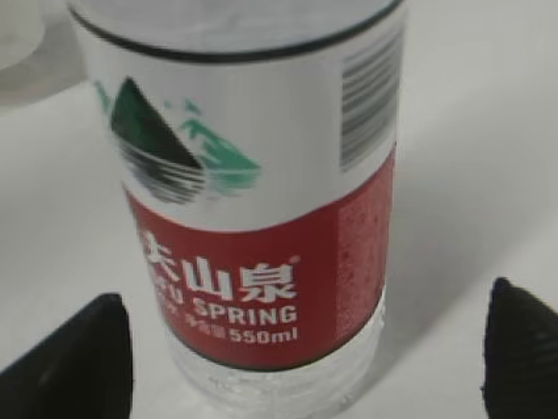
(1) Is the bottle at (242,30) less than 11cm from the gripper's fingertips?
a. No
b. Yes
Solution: b.
